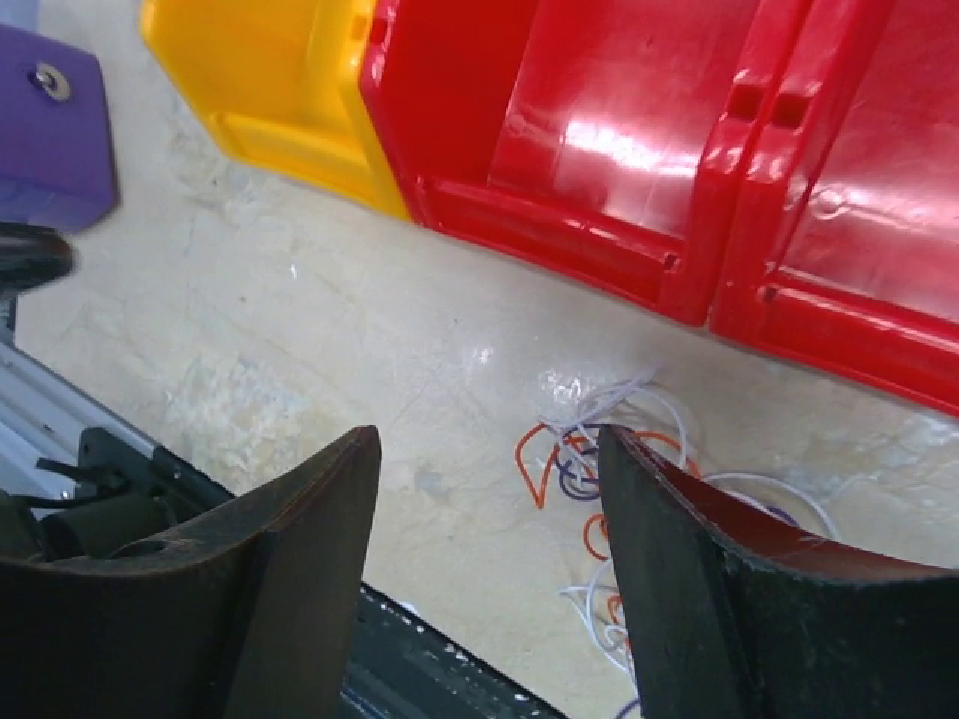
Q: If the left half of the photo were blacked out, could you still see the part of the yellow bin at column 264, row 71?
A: No.
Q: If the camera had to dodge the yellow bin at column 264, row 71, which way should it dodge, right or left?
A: Right.
